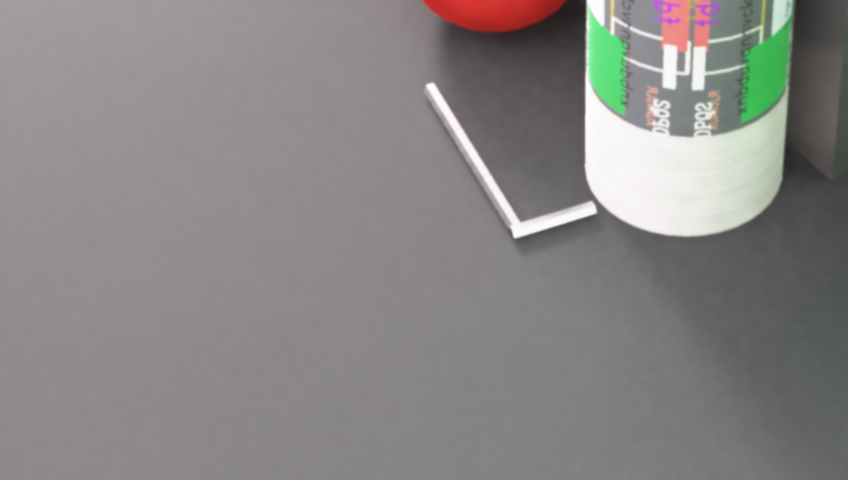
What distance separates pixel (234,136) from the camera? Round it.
94 centimeters
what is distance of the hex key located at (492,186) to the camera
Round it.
92 centimeters
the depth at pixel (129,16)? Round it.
99 centimeters
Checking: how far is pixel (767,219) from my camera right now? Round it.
91 centimeters
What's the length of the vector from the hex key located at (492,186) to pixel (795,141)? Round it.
9 centimeters
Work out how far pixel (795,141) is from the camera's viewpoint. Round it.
93 centimeters
